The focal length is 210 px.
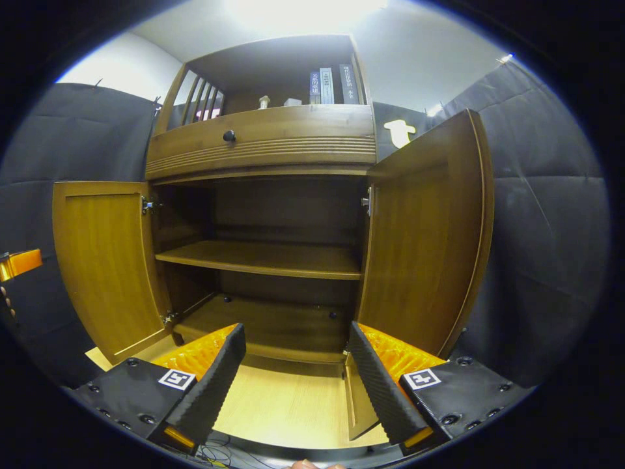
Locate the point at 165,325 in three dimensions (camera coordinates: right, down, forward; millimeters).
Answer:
(-461, 326, 478)

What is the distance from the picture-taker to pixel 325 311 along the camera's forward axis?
73.0 centimetres

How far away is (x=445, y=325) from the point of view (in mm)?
114

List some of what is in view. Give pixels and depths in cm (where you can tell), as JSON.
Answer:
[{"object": "floor", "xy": [284, 404]}, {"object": "bottom board", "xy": [271, 326], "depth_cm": 61.4}, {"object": "dark knob", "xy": [229, 136], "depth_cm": 35.1}]

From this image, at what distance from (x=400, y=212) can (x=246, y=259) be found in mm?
377

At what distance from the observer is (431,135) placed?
0.426 ft

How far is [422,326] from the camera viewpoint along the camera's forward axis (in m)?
0.146

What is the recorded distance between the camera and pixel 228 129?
36.5cm

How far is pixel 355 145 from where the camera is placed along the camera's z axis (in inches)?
13.60

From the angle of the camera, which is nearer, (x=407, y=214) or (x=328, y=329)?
(x=407, y=214)

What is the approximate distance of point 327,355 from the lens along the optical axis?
47.7 cm

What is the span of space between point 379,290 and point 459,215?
206 mm

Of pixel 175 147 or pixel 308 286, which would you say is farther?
pixel 308 286

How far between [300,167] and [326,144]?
69 millimetres

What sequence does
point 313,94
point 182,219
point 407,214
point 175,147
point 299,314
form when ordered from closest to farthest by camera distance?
point 407,214, point 175,147, point 313,94, point 182,219, point 299,314

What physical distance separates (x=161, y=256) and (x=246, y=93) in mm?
822

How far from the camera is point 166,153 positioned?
38.0cm

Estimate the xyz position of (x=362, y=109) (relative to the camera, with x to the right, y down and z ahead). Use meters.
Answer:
(0.102, -0.278, 0.332)
